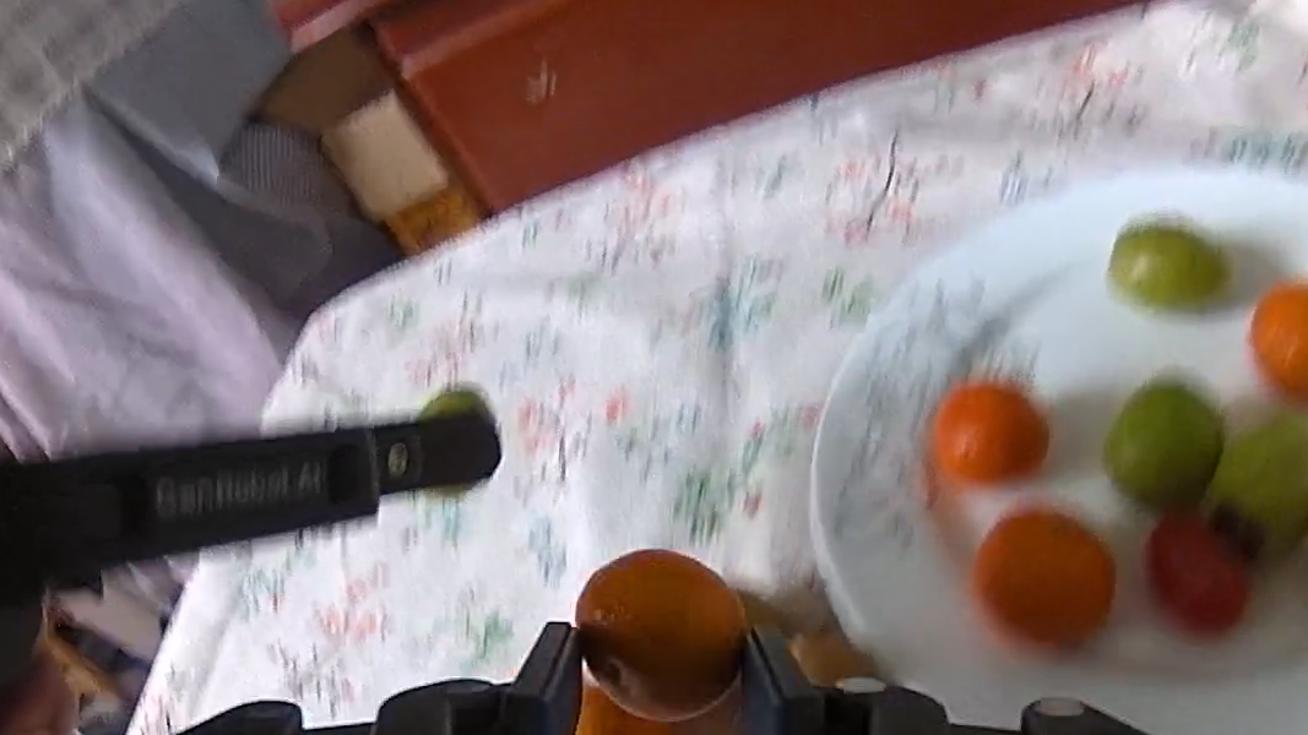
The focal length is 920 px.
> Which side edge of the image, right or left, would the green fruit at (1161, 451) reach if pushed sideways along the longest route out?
Left.
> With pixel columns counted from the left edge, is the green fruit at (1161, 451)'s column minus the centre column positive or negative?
Positive.
